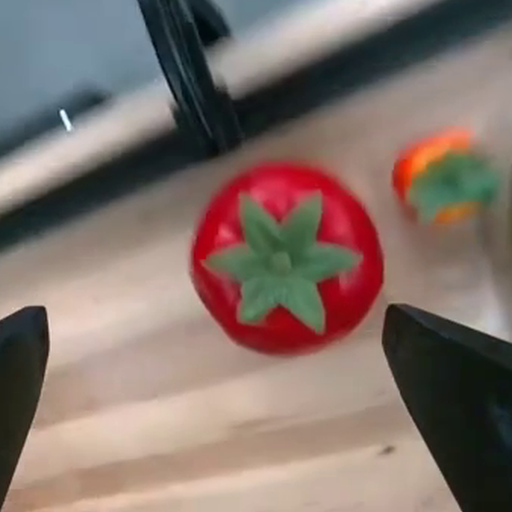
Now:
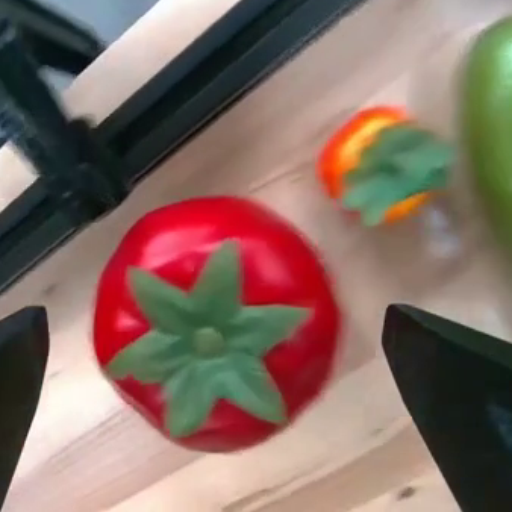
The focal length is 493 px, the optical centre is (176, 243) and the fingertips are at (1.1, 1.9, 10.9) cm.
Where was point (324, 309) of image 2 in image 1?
[371, 265]
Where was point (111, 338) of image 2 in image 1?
[210, 242]
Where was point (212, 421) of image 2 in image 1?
[267, 323]
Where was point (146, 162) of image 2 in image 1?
[255, 129]
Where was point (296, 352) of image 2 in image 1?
[343, 287]
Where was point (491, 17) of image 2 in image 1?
out of view
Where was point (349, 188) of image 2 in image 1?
[413, 189]
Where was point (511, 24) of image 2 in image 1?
out of view
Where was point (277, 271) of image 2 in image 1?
[346, 226]
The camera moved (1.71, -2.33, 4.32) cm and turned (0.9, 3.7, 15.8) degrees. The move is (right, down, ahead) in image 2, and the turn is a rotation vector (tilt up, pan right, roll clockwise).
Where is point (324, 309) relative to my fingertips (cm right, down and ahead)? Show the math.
In image 1: (371, 265)
Lens distortion: small
Without the rotation = (371, 265) rotated by (-0.9, -3.7, -15.8) degrees = (335, 224)
Disparity in y = 224 - 309 = -85 px
Pixels from centre = 224 - 243 = -19 px
Depth = (focal length × move down - pixels from centre × move ahead) / disparity = (493 × (-2.33) - (-19) × 4.32) / (-85) = (-1148.69 - (-82.08)) / (-85) = -1066.61 / (-85) = 12.5 cm
Right of the camera = (x - centre x) × depth / focal length = (324 - 176) × 12.5 / 493 = 3.8 cm
Down from the camera = (y - centre y) × depth / focal length = (309 - 243) × 12.5 / 493 = 1.7 cm
Offset = (right, down, depth) - fingertips = (3.8, 1.7, 12.5) - (1.1, 1.9, 10.9) = (2.7, -0.2, 1.6) cm
Between the fingers? no
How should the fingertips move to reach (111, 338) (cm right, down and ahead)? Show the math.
In image 1: (210, 242)
Lens distortion: small
Without the rotation = (210, 242) rotated by (-0.9, -3.7, -15.8) degrees = (178, 245)
Disparity in y = 245 - 338 = -93 px
Pixels from centre = 245 - 243 = 2 px
Depth = (focal length × move down - pixels from centre × move ahead) / disparity = (493 × (-2.33) - 2 × 4.32) / (-93) = (-1148.69 - 8.64) / (-93) = -1157.33 / (-93) = 12.4 cm
Right of the camera = (x - centre x) × depth / focal length = (111 - 176) × 12.4 / 493 = -1.6 cm
Down from the camera = (y - centre y) × depth / focal length = (338 - 243) × 12.4 / 493 = 2.4 cm
Offset = (right, down, depth) - fingertips = (-1.6, 2.4, 12.4) - (1.1, 1.9, 10.9) = (-2.7, 0.5, 1.5) cm
Between the fingers? maybe
